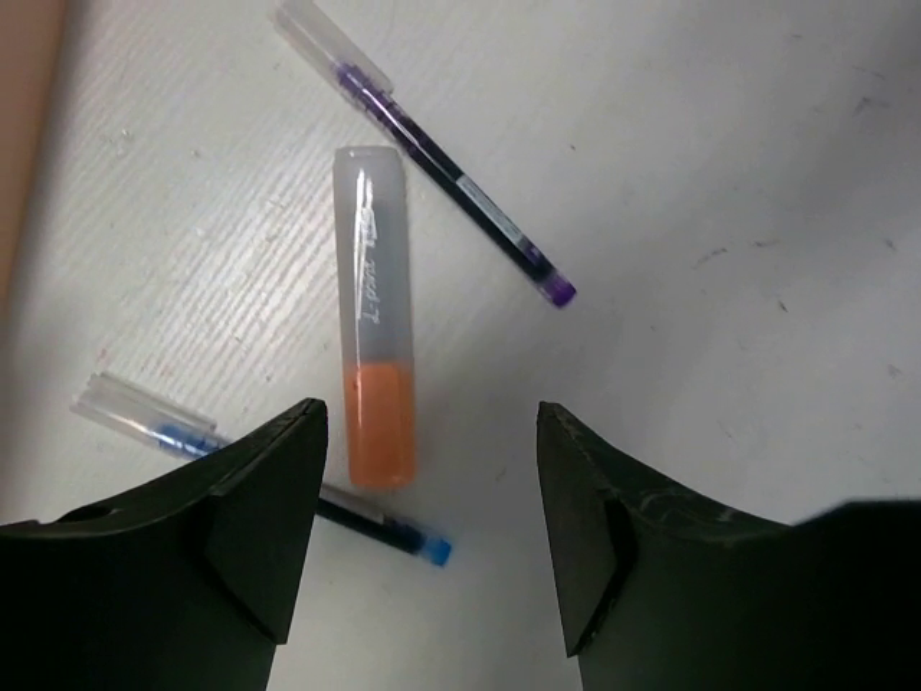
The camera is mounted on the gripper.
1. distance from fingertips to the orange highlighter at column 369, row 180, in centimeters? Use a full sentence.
The distance from the fingertips to the orange highlighter at column 369, row 180 is 8.6 cm.
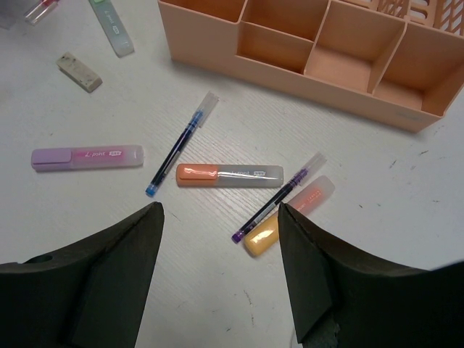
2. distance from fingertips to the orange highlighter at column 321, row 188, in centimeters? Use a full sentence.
The distance from the fingertips to the orange highlighter at column 321, row 188 is 19.5 cm.
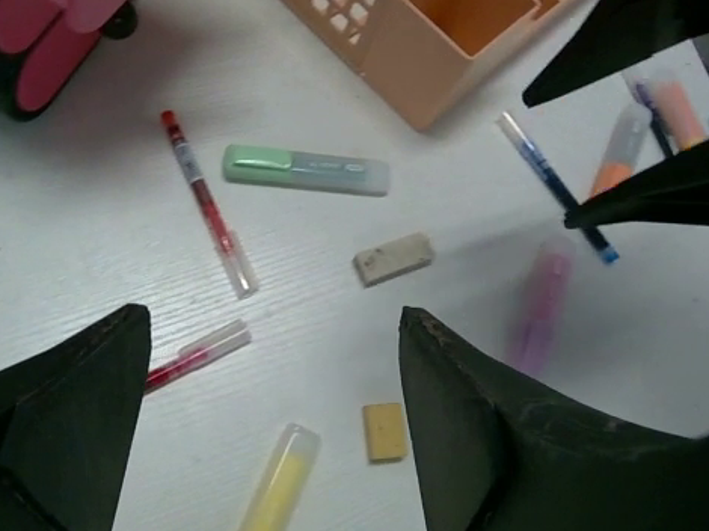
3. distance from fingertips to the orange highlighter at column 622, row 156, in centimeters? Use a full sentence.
The distance from the fingertips to the orange highlighter at column 622, row 156 is 42.8 cm.
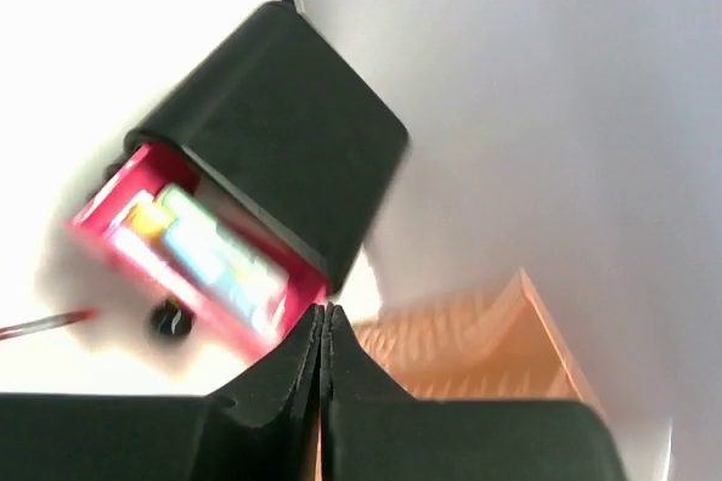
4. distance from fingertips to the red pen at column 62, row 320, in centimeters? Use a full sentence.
The distance from the fingertips to the red pen at column 62, row 320 is 34.4 cm.
